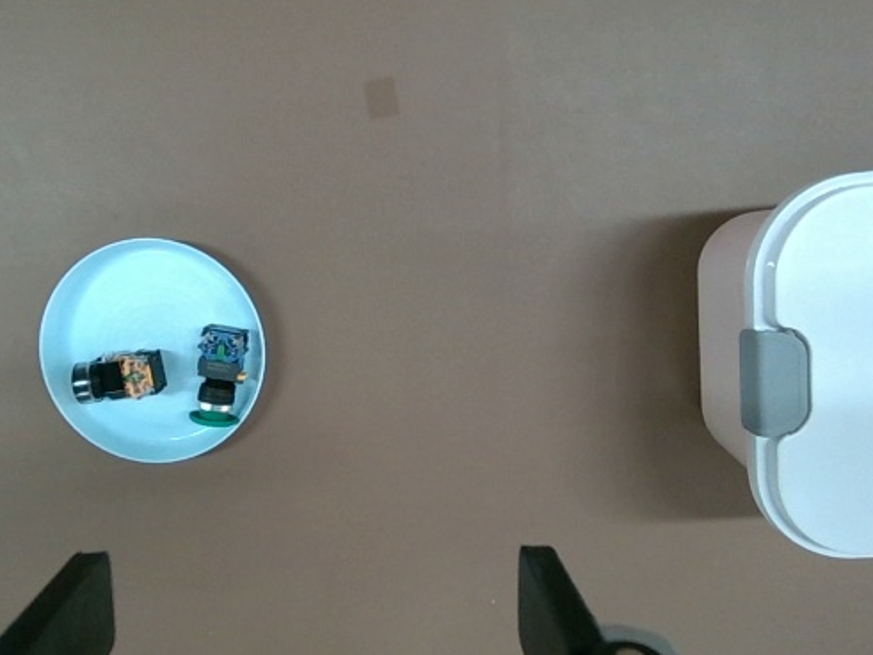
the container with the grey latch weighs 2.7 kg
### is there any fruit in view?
no, there's no fruit in view.

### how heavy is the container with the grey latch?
it weighs 2.7 kg.

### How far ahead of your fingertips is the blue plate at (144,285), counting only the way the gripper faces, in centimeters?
~40.6 centimeters.

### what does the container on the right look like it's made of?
plastic, by the look of it

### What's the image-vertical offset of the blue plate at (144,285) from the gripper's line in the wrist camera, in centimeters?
Up by 4.0 centimeters.

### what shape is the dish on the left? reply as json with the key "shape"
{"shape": "round"}

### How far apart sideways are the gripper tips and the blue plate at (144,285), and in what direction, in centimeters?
Left by 17.0 centimeters.

